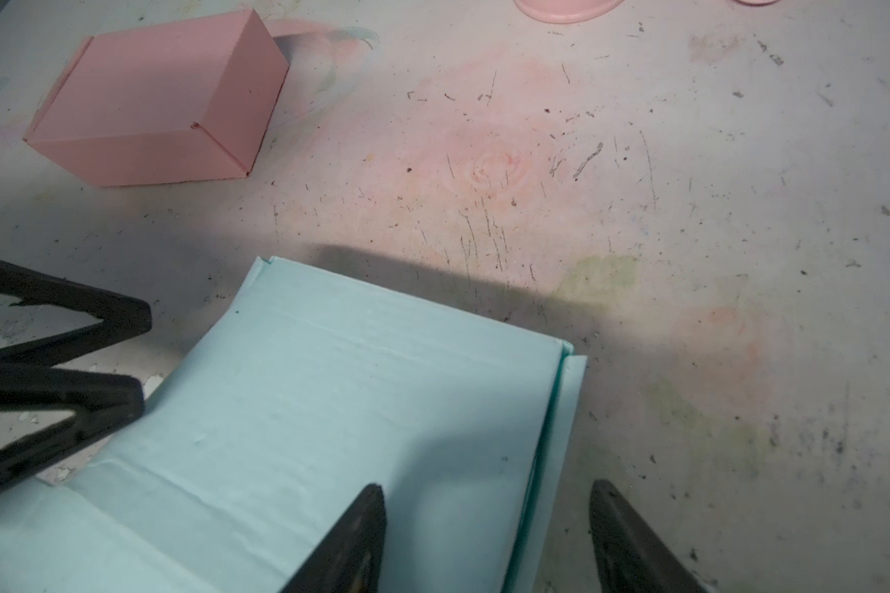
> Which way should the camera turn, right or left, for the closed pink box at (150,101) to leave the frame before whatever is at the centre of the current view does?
Right
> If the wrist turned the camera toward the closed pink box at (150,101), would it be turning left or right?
Left
